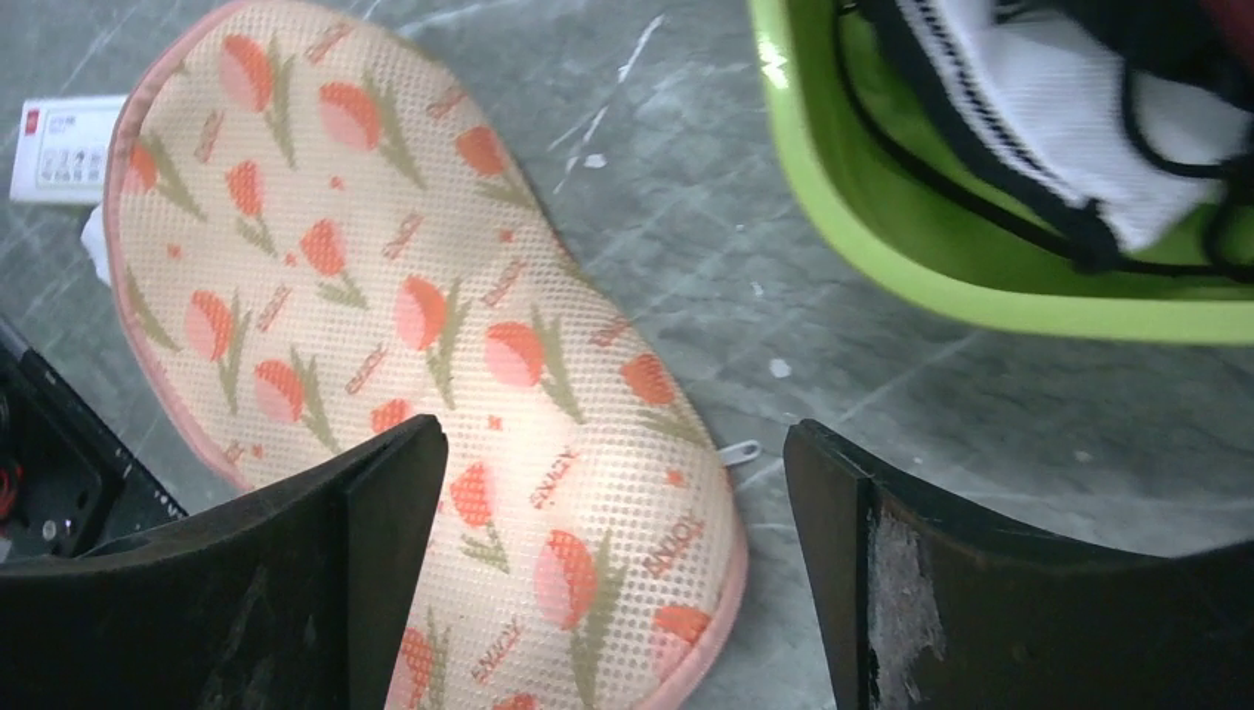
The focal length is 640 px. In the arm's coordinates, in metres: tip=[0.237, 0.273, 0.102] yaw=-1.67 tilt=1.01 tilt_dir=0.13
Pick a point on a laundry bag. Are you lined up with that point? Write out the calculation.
Laundry bag: at (354, 289)
Going straight down, the gripper lands at: (686, 427)
Gap right in the image ≈ -0.133 m
Gap up in the image ≈ 0.053 m
Image right, in the arm's axes = (cos(yaw), sin(yaw)) = (cos(-1.67), sin(-1.67)) = (-0.099, -0.995)
Image up, in the arm's axes = (-sin(yaw), cos(yaw)) = (0.995, -0.099)
Move = gap right × image right + gap up × image up = -0.133 × (-0.099, -0.995) + 0.053 × (0.995, -0.099) = (0.066, 0.127) m
New position = tip + move = (0.237, 0.273) + (0.066, 0.127) = (0.303, 0.400) m
Distance to move = √(0.066² + 0.127²) = 0.143 m
Lined up (within 0.02 m)? 0.143 ≥ 0.02, so no
